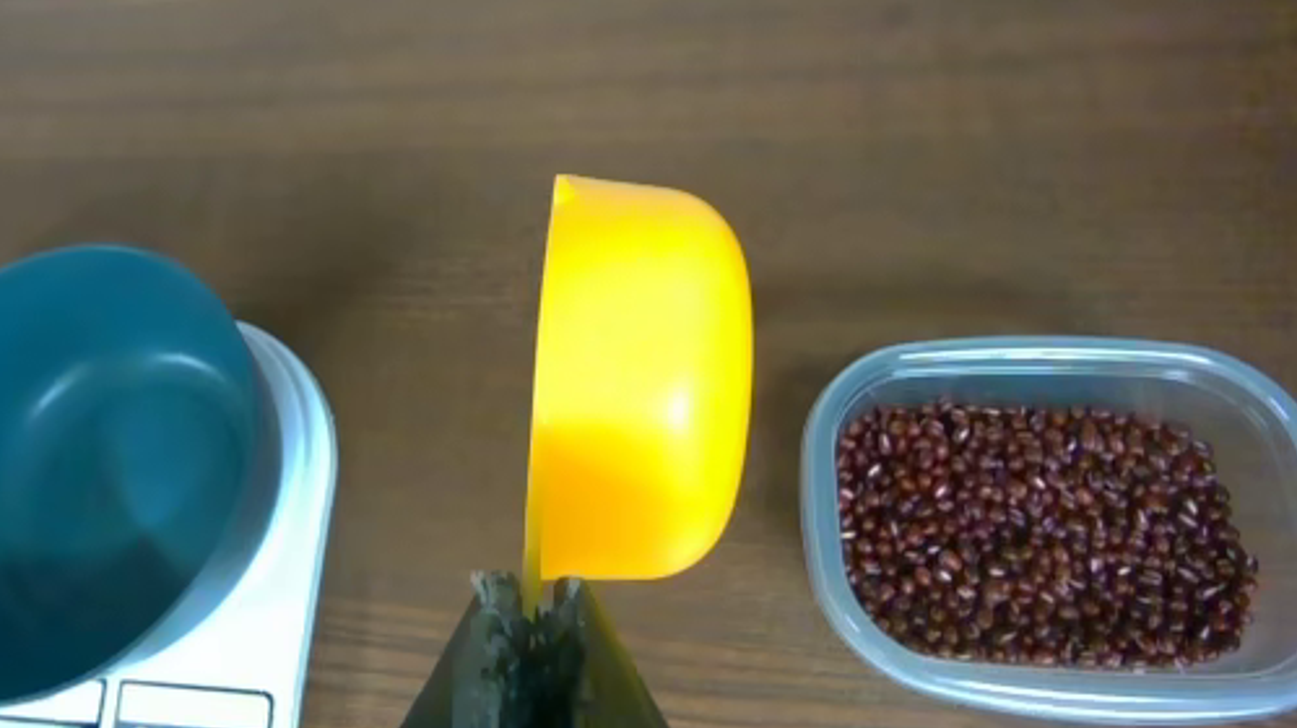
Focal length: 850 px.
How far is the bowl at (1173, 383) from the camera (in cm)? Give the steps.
Actual size ≈ 12.1 cm
Edge pixels: (1086, 339), (1086, 721)
Size in pixels = 721 - 339 = 382 px
Depth = focal length × actual size / size in pixels = 850 × 12.1 / 382 = 26.9 cm
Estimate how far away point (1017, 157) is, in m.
0.41
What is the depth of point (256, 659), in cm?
33.7
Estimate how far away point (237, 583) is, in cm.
32.2
